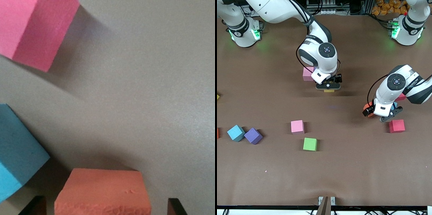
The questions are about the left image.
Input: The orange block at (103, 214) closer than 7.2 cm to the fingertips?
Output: yes
